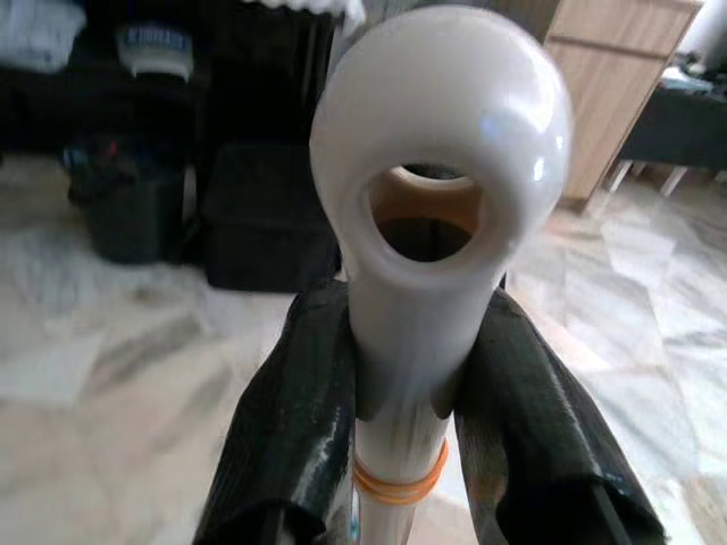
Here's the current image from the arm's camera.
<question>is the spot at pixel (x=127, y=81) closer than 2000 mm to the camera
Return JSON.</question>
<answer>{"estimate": true}</answer>
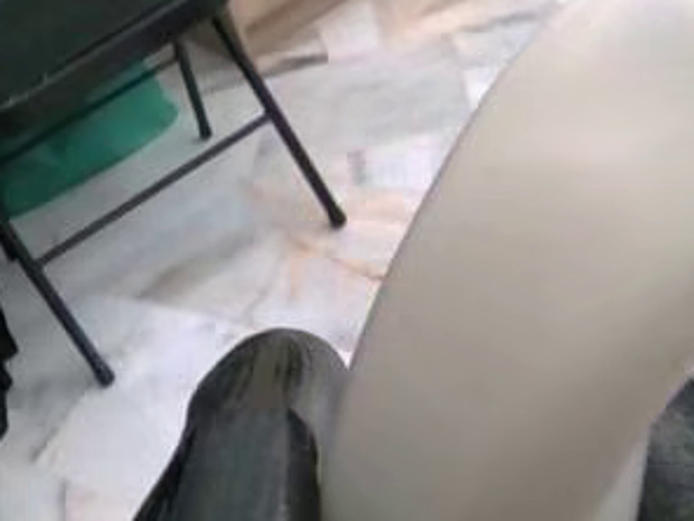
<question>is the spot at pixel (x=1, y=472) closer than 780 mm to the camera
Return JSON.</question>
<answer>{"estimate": false}</answer>
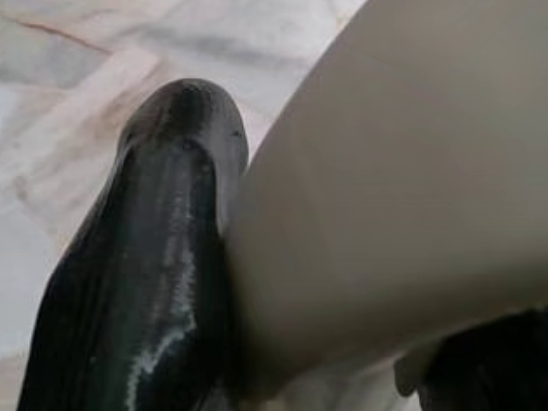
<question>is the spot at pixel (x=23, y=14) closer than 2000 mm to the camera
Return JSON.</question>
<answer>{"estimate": true}</answer>
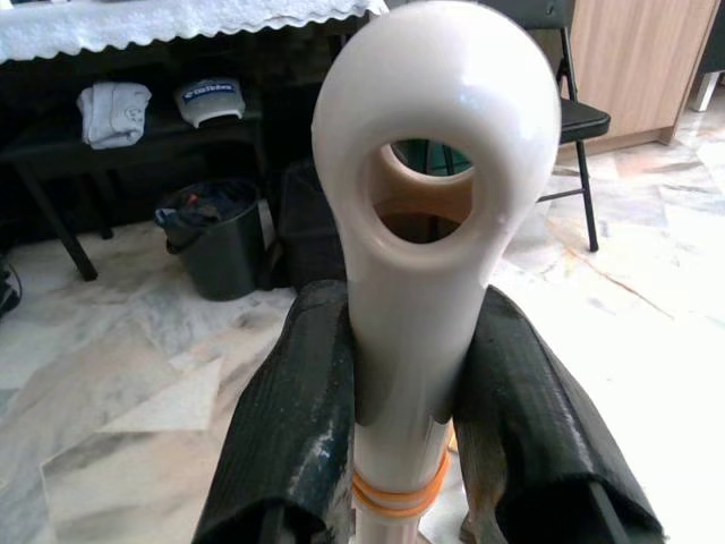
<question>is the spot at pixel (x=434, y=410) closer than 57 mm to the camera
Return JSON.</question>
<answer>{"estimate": false}</answer>
